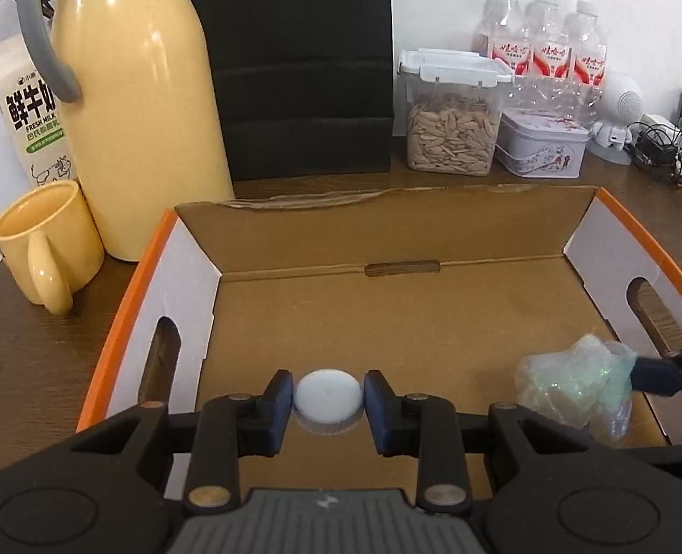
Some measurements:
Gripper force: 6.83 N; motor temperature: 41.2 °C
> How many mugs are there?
There is one mug.
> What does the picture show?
It shows a gripper holding a small white round-topped item above an open cardboard box on a table with household items behind it.
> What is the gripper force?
The gripper force is 6.83 N.
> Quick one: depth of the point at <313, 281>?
11.7 inches
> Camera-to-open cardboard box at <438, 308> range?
10.8 inches
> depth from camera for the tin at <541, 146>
15.9 inches
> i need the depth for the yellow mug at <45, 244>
9.6 inches
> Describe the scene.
A black gripper holds a round white object over an open cardboard box with orange edges, and a crumpled clear plastic item is at the right side of the box. The box sits on a dark wooden surface. Around it are a yellow mug, a yellow jug, a milk carton, a clear container of seeds, a small tin and some clear bottles.
